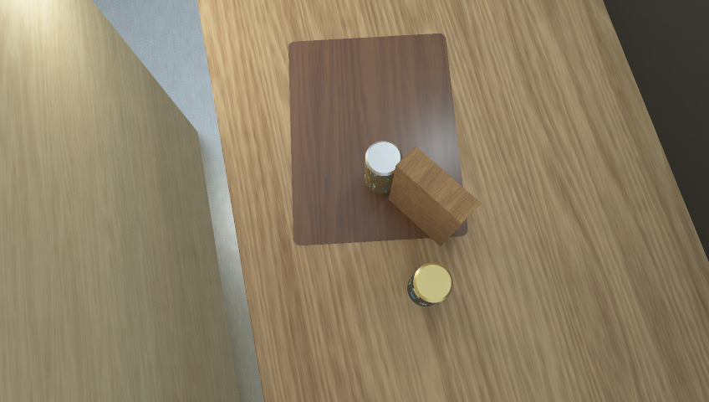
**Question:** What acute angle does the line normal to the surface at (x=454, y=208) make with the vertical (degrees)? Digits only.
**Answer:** 1

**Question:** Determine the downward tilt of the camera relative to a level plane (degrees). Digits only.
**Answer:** 75

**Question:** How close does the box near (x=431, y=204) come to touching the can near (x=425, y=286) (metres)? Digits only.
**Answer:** 0.053

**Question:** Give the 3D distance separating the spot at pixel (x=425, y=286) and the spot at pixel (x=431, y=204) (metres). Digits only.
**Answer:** 0.135

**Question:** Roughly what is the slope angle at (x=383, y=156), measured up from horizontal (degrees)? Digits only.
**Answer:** 0

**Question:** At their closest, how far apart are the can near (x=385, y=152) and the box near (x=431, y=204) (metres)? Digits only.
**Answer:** 0.008

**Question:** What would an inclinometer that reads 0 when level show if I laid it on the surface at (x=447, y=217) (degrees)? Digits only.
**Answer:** 89

